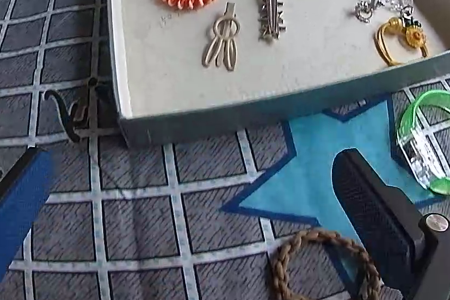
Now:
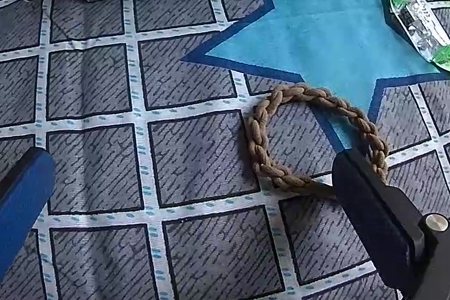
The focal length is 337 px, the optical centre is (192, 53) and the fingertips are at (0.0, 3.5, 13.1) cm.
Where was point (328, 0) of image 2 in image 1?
[343, 142]
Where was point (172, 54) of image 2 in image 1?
[211, 205]
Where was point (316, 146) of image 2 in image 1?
[325, 275]
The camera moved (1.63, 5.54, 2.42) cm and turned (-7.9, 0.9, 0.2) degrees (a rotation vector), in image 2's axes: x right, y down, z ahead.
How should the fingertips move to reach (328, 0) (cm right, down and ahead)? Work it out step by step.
Same point in image 1: (343, 142)
Lens distortion: too large to triangulate
Estimated depth ≈ 16.8 cm
Right of the camera ≈ 7.3 cm
Down from the camera ≈ -2.8 cm
From the fingertips = (right, down, depth) − fingertips = (7.3, -2.8, 16.8) − (0.0, 3.5, 13.1) = (7.3, -6.3, 3.7) cm
Between the fingers? no
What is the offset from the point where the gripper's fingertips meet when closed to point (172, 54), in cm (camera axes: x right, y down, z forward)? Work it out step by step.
Same point in image 1: (211, 205)
Lens distortion: too large to triangulate
Estimated depth ≈ 14.8 cm
Right of the camera = (x − centre x) × depth ÷ focal length = (172 − 192) × 14.8 ÷ 337 = -0.9 cm
Down from the camera = (y − centre y) × depth ÷ focal length = (54 − 53) × 14.8 ÷ 337 = 0.0 cm
From the fingertips = (right, down, depth) − fingertips = (-0.9, 0.0, 14.8) − (0.0, 3.5, 13.1) = (-0.9, -3.5, 1.7) cm
Between the fingers? no
